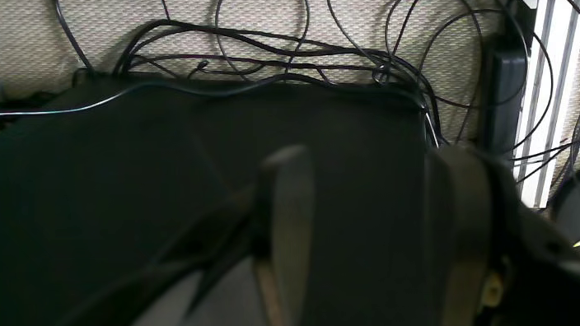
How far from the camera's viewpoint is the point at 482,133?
0.60 m

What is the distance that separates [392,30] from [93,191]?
404 mm

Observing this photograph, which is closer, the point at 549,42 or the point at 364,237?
the point at 364,237

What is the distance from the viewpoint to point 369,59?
0.63 m

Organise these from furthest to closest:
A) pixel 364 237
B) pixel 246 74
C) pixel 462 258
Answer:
pixel 246 74 > pixel 364 237 > pixel 462 258

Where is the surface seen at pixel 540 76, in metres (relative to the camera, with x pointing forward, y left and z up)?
(0.541, -0.323, 0.115)

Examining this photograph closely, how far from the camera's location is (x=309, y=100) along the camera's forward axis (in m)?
0.61

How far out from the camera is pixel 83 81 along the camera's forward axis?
719 mm

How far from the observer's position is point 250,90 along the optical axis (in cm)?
63.6

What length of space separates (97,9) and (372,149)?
17.31 inches

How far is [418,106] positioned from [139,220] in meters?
0.36

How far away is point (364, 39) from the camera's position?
61.6 cm

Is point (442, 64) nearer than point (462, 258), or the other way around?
point (462, 258)

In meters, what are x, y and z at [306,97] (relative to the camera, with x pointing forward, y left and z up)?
(0.616, -0.026, 0.086)

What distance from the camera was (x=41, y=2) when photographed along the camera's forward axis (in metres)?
0.70

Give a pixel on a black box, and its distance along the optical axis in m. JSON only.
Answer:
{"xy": [133, 233], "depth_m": 0.381}

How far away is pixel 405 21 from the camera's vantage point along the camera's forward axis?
58.8 cm

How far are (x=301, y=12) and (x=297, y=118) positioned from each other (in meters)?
0.16
